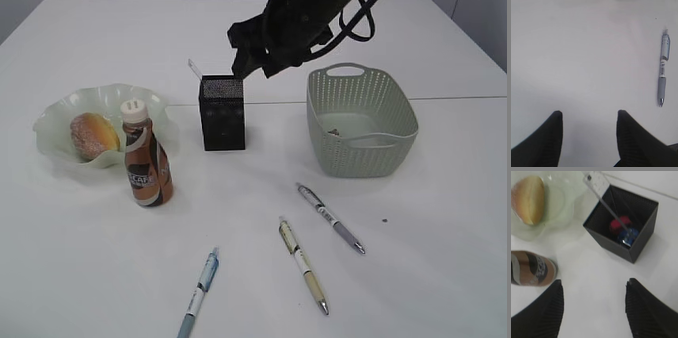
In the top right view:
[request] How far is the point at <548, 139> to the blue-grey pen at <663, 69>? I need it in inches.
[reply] 11 in
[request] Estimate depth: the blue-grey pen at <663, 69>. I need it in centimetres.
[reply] 32 cm
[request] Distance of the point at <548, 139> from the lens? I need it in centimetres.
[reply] 8 cm
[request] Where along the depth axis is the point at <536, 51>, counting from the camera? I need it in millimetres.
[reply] 288 mm
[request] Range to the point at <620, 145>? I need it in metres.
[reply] 0.11 m
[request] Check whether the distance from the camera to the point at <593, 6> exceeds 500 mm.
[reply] Nope
